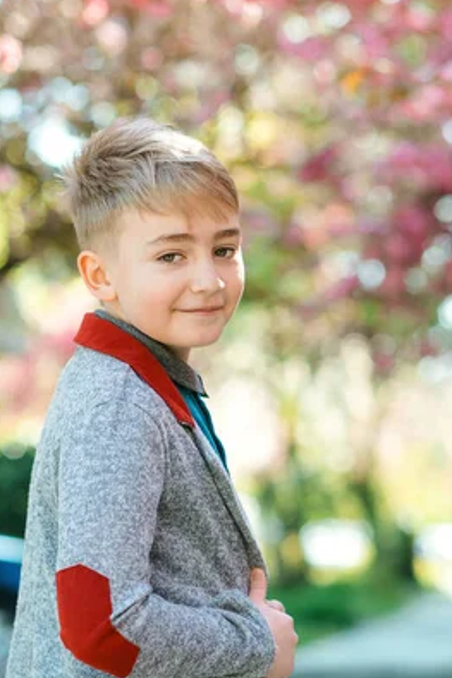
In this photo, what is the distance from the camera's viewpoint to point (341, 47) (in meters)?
7.54

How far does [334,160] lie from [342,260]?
72.3 inches

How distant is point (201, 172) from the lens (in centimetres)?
195

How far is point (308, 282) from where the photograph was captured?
12.1 metres

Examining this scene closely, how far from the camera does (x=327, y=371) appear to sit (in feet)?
72.5

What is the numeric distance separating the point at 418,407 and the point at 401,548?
18.3m

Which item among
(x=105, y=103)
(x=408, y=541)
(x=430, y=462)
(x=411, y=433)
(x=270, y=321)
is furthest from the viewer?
(x=430, y=462)

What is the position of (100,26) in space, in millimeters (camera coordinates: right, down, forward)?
(-552, -1376, 6370)

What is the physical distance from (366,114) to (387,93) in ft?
9.35

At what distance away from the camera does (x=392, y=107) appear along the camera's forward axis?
8020 mm

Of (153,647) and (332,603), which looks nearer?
(153,647)

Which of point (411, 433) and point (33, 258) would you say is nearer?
point (33, 258)

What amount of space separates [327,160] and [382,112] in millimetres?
658

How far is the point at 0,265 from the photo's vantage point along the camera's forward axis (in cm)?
733

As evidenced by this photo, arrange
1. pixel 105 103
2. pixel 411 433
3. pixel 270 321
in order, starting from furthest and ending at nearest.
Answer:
pixel 411 433 > pixel 270 321 > pixel 105 103

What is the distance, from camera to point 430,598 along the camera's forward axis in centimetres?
1990

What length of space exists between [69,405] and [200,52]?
15.7ft

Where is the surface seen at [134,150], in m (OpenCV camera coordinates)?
(-0.12, -0.26, 1.96)

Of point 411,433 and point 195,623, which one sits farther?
point 411,433

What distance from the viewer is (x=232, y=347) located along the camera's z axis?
785 inches

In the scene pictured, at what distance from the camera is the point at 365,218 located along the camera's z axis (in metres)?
8.47

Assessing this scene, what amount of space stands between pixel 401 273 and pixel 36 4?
326 cm

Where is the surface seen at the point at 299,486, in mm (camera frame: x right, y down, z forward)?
(996, 1991, 19328)
